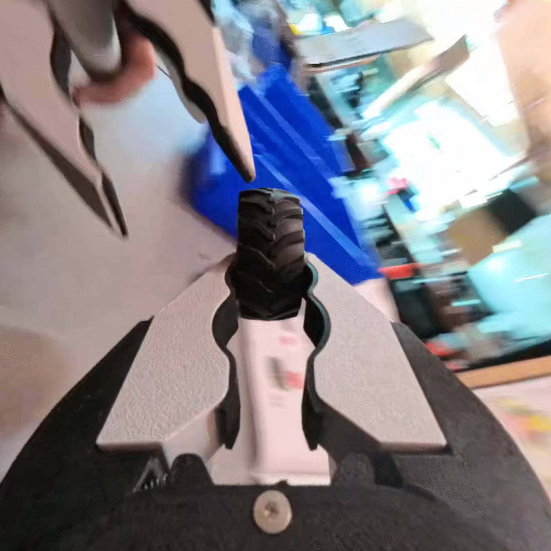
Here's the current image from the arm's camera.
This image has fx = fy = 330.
If you measured from the camera, would point [479, 416] or point [249, 267] be closer? Answer: point [479, 416]
How far is point [63, 80] away from point [249, 267]? Answer: around 11.3 cm
How far does point [103, 299] lie from the point of view of this shot? Answer: around 23.0 cm
How far away from the viewer does point [332, 144] sit? Answer: around 84.9 cm
i need the depth for point [28, 523] Answer: around 5.0 cm
